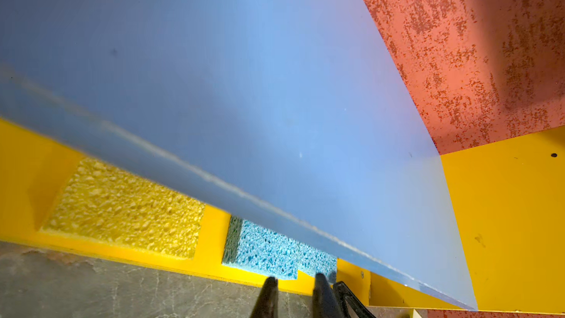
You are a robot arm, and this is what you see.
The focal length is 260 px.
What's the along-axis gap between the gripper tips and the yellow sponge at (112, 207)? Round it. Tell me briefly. That'd be 4 cm.
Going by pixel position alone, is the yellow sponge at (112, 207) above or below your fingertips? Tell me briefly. The yellow sponge at (112, 207) appears above the fingertips in the photo.
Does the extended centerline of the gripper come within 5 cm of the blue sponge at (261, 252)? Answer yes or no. no
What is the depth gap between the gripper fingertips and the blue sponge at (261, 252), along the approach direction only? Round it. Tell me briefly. It's 9 cm.
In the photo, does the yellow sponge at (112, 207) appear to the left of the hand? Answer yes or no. yes
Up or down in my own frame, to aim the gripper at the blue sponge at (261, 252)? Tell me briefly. It's down.
